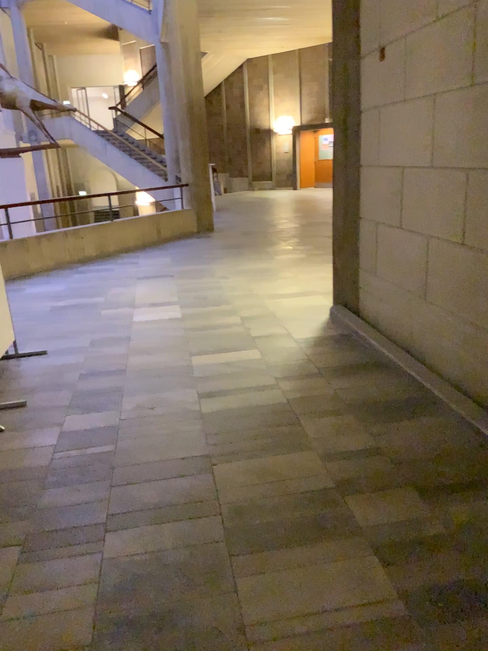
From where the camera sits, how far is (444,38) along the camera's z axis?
2918 mm

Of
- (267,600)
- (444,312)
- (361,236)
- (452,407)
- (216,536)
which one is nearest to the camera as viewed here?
(267,600)

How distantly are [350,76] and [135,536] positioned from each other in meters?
3.62

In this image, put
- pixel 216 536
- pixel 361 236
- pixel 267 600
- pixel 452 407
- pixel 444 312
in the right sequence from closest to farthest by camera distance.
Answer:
pixel 267 600
pixel 216 536
pixel 452 407
pixel 444 312
pixel 361 236

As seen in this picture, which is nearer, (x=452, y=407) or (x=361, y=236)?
(x=452, y=407)

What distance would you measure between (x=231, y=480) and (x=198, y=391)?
99 centimetres

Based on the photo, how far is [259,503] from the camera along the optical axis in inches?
86.8

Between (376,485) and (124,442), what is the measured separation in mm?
1251

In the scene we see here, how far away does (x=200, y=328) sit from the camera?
4.46 m

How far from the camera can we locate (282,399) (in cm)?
312

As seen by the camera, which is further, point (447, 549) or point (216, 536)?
point (216, 536)

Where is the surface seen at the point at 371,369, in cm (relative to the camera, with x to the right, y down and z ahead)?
(82, 32, 345)

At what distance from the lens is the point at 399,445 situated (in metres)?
2.56

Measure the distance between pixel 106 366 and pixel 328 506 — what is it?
2.10 m

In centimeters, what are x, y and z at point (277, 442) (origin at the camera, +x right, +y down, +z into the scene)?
(17, 61, 266)

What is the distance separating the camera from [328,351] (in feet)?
12.4

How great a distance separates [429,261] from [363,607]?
220 cm

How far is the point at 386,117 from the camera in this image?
3723mm

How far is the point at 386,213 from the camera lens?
3.86 meters

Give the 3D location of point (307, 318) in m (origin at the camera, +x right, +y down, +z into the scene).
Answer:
(0.54, 0.00, 4.50)

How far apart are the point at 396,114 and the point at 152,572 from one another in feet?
10.1

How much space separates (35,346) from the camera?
4223 mm

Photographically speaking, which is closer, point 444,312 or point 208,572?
point 208,572
